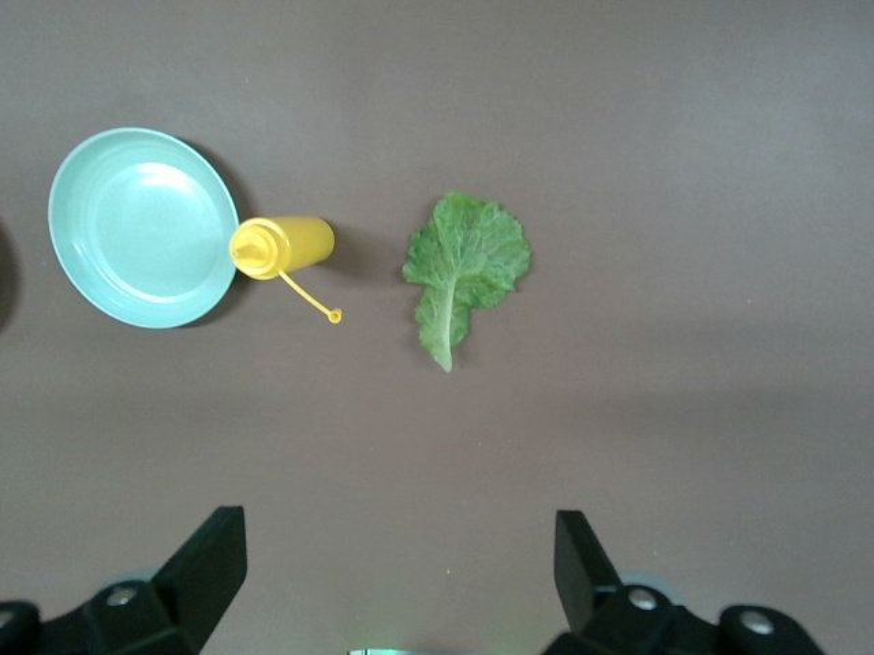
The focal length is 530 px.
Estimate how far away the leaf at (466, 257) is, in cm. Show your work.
True size: about 13.8 cm
Edges: (416, 321), (503, 212)
Size in the image = sqrt((503 - 416)^2 + (321 - 212)^2) = 139 px
Distance from the camera = focal length * true size / size in the image = 530 * 13.8 / 139 = 52.6 cm
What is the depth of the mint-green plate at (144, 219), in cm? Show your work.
True size: about 20.0 cm
Edges: (134, 325), (150, 130)
Size in the image = sqrt((150 - 134)^2 + (325 - 130)^2) = 196 px
Distance from the camera = focal length * true size / size in the image = 530 * 20.0 / 196 = 54.1 cm
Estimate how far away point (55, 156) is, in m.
0.542
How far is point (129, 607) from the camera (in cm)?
10.2
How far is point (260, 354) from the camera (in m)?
0.578
